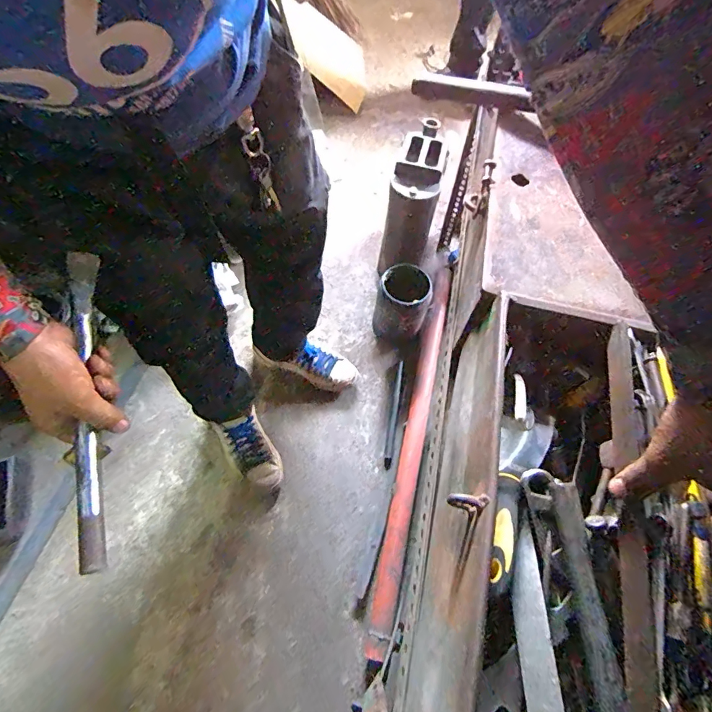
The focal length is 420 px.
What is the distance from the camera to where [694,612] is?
0.995 ft

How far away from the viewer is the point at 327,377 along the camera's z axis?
1092mm

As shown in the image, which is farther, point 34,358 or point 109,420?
point 109,420

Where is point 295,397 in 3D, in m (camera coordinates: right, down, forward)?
(-0.166, 0.114, 1.150)

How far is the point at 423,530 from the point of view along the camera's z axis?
49.5 centimetres

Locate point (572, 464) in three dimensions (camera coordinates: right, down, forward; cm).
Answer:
(23.0, 11.6, 45.0)

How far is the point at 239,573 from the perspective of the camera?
99.2 cm

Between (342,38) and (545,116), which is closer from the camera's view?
(545,116)

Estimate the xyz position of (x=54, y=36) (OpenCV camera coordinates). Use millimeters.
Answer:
(-138, -146, 193)

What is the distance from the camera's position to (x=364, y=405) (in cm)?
110.8

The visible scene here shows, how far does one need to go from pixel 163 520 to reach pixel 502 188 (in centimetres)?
103.8

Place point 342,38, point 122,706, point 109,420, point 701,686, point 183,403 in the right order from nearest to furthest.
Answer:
point 701,686
point 109,420
point 122,706
point 183,403
point 342,38

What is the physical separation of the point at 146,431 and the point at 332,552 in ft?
1.76

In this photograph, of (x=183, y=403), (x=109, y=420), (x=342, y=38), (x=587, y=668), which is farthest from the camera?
(x=342, y=38)

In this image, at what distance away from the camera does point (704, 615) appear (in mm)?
302

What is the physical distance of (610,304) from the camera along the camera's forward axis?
0.47 m

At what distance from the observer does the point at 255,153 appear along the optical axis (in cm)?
53.2

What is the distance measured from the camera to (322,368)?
1093 mm

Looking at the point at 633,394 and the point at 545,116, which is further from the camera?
the point at 633,394

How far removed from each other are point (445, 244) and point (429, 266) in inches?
3.35

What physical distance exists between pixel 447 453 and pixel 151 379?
2.858 ft

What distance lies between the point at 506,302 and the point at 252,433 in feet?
2.41

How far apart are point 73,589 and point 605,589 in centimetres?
116.0
